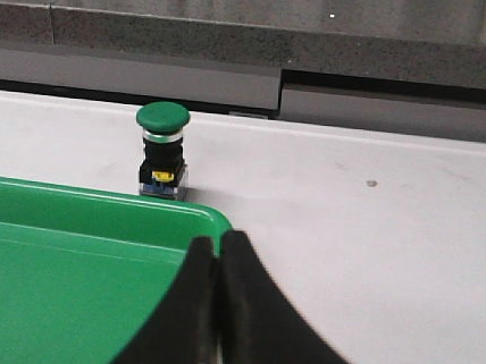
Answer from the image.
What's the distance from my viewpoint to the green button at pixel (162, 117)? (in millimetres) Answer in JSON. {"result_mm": 391}
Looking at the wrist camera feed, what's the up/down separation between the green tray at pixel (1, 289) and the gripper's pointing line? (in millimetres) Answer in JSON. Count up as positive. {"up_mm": -145}
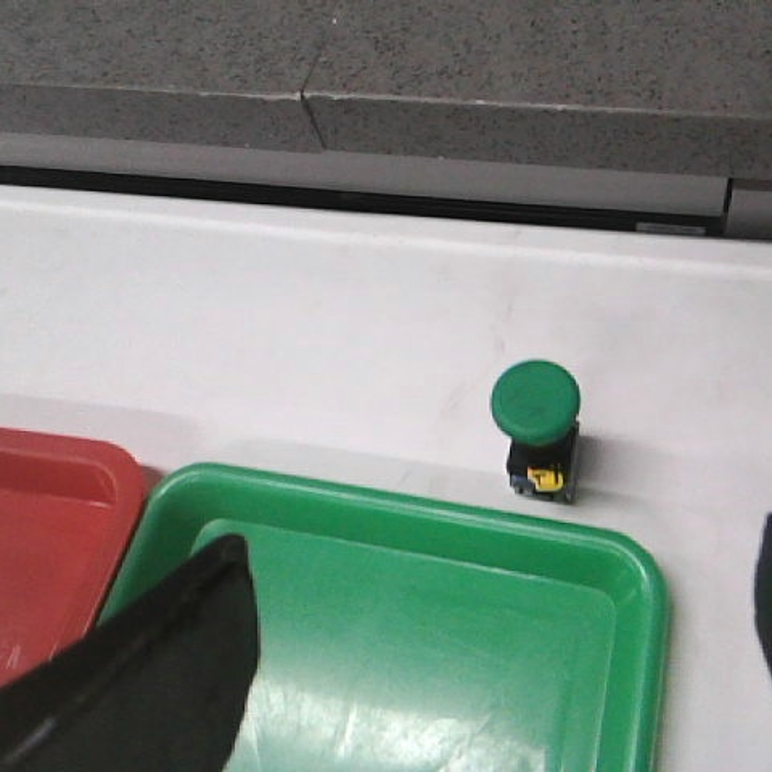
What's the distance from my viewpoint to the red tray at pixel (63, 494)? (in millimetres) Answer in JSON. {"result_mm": 417}
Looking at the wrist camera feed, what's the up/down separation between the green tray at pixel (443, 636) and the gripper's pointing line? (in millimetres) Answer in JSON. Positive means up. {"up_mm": -170}
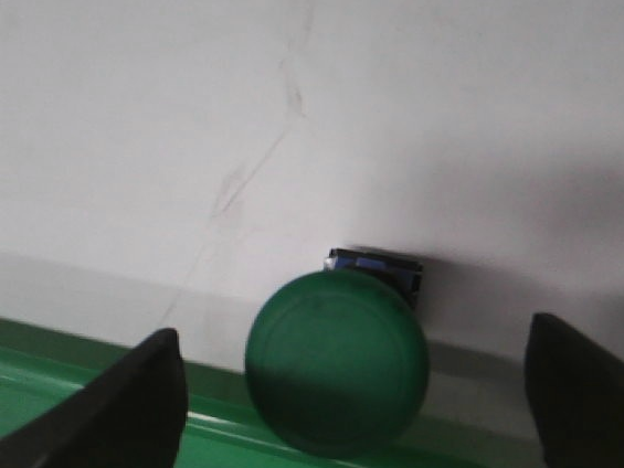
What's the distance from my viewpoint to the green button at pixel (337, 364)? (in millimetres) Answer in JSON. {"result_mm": 113}
